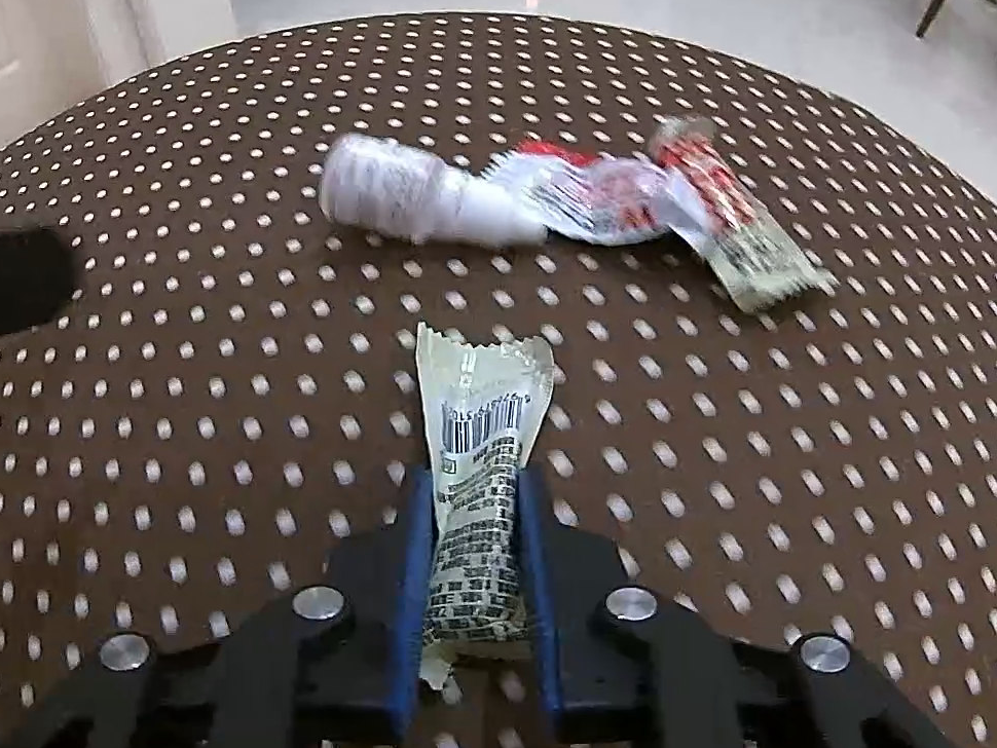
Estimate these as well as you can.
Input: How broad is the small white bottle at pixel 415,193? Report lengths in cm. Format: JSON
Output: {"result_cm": 2.2}
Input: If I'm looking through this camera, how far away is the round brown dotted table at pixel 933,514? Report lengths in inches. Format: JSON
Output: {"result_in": 4.6}
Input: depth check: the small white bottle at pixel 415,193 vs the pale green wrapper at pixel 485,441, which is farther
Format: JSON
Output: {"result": "small white bottle"}
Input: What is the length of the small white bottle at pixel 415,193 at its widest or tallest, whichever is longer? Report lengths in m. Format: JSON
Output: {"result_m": 0.062}
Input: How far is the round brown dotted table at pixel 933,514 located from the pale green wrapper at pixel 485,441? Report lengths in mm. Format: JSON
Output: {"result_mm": 108}
